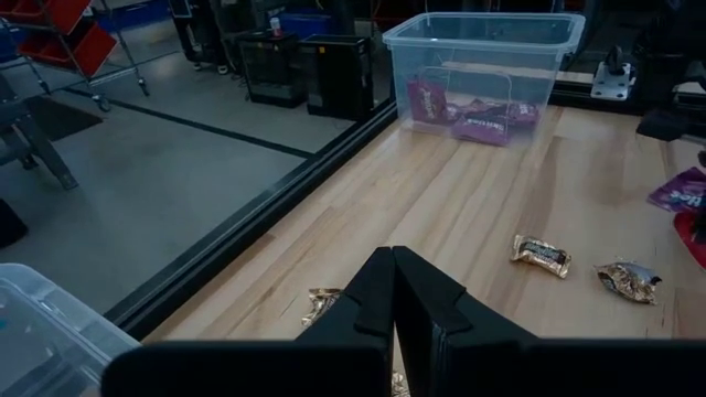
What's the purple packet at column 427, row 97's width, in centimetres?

5.3 cm

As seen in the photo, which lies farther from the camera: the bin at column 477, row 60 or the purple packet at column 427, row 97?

the purple packet

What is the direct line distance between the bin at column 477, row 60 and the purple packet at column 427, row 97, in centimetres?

9.4 cm

